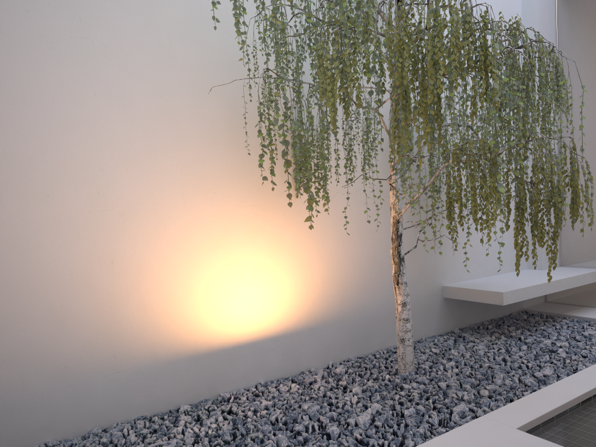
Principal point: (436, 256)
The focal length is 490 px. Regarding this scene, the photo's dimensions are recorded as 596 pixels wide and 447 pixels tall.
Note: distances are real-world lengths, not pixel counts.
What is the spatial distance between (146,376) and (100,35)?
6.03 feet

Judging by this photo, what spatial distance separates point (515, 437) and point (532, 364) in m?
1.12

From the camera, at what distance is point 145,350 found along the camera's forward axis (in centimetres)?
274

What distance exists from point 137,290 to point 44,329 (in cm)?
43

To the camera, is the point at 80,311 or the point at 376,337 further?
the point at 376,337

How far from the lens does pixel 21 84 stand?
234 centimetres

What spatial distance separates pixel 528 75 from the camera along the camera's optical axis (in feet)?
9.12

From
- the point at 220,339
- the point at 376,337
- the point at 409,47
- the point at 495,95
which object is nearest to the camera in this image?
the point at 409,47

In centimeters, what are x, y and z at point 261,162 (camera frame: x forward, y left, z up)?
(274, 98, 53)

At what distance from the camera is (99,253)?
2578mm

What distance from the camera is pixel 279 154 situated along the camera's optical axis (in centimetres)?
320

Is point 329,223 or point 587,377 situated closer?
point 587,377

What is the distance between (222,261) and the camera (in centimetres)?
299

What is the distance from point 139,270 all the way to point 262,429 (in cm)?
114

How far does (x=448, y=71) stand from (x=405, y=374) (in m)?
1.88

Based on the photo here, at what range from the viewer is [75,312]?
8.27 ft

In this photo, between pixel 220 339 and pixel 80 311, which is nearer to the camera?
pixel 80 311

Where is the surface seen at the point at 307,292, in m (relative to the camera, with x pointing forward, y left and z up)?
(3.37, 0.88, -0.25)

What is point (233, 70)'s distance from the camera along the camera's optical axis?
2.99 meters

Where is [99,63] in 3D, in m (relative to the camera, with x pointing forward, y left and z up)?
(2.54, 1.77, 1.01)

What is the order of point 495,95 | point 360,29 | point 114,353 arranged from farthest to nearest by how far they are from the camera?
1. point 114,353
2. point 360,29
3. point 495,95

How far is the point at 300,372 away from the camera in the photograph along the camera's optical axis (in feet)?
11.0

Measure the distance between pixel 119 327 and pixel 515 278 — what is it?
2973 mm
